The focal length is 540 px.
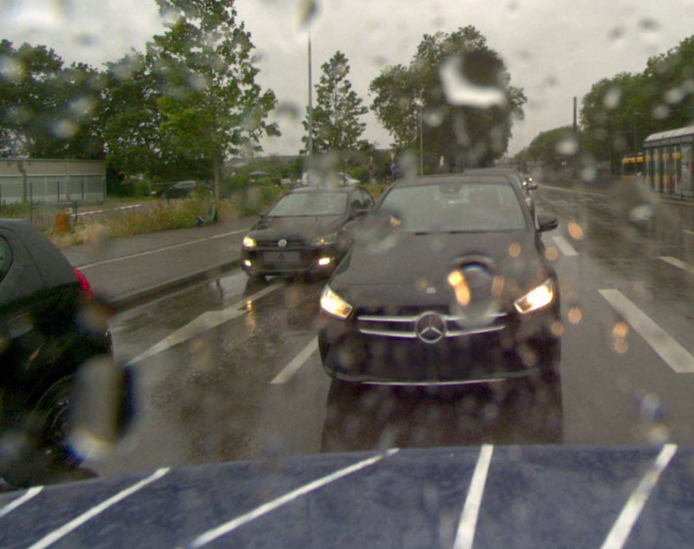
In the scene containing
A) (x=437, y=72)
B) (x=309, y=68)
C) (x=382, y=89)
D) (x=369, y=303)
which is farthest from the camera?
(x=382, y=89)

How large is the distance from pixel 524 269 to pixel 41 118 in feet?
226

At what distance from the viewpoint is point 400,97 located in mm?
57447

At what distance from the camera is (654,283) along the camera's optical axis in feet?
23.2

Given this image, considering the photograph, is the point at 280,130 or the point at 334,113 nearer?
the point at 280,130

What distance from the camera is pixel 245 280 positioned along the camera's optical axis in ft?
29.0

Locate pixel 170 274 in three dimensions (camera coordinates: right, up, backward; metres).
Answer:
(-2.76, 0.08, -10.31)

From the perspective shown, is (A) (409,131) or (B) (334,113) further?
(A) (409,131)

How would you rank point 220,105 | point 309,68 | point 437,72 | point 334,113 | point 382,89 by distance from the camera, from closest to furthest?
point 220,105, point 309,68, point 334,113, point 437,72, point 382,89

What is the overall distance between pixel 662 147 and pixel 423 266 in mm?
23575

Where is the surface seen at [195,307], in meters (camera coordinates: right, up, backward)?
(-1.89, -0.38, -8.29)

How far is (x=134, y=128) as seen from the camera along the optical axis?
202 ft

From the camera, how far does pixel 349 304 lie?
3.81 m

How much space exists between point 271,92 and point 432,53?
3961 centimetres

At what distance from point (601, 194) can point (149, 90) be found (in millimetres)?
49009

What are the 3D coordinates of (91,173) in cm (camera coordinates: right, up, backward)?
(-2394, 1045, -6069)

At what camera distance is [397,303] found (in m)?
3.62

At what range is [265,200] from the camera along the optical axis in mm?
23497

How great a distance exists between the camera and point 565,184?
50.4 metres

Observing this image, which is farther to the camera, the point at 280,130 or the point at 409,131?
the point at 409,131

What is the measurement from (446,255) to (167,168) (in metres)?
60.3

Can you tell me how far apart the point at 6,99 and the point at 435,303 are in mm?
71359

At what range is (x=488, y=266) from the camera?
160 inches
